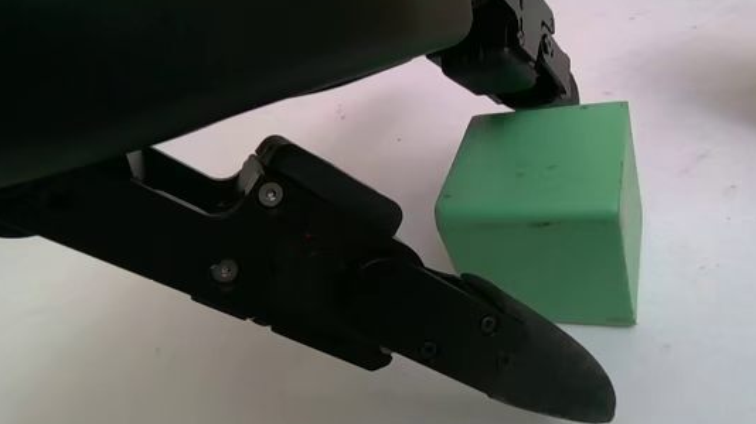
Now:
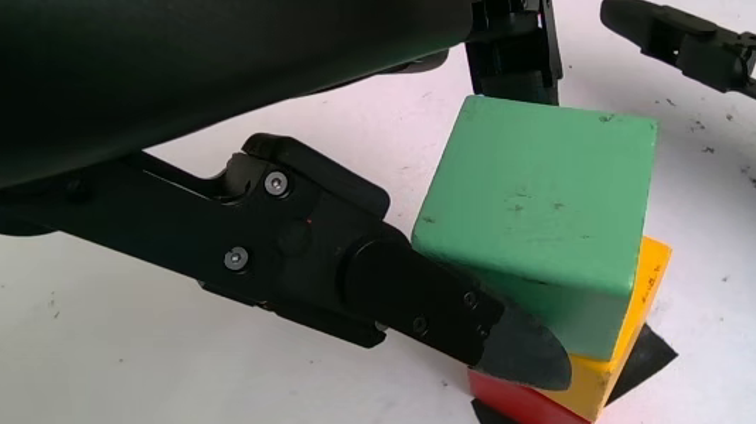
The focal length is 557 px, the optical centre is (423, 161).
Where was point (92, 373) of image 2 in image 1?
[372, 141]
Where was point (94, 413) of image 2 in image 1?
[372, 168]
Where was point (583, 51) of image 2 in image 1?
out of view
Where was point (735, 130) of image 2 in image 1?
out of view
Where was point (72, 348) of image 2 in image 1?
[354, 126]
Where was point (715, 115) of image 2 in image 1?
out of view
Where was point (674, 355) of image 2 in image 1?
out of view
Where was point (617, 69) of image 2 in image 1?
out of view
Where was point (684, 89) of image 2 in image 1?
out of view
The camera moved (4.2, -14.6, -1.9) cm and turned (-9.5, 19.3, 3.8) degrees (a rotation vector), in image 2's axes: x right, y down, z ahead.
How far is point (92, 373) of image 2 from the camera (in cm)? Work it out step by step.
Same point in image 1: (372, 141)
Lens distortion: small
With the camera's turn undone = (372, 141) rotated by (9.5, -19.3, -3.8) degrees = (160, 50)
Disparity in y = 50 - 373 = -323 px
Pixels from centre = 50 - 161 = -111 px
Depth = (focal length · move down - pixels from centre · move ahead) / disparity = (557 · (-14.6) - (-111) · (-1.9)) / (-323) = (-8132.2 - 210.9) / (-323) = -8343.1 / (-323) = 25.8 cm
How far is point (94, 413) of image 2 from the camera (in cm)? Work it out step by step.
Same point in image 1: (372, 168)
Lens distortion: small
With the camera's turn undone = (372, 168) rotated by (9.5, -19.3, -3.8) degrees = (164, 81)
Disparity in y = 81 - 413 = -332 px
Pixels from centre = 81 - 161 = -80 px
Depth = (focal length · move down - pixels from centre · move ahead) / disparity = (557 · (-14.6) - (-80) · (-1.9)) / (-332) = (-8132.2 - 152) / (-332) = -8284.2 / (-332) = 25.0 cm
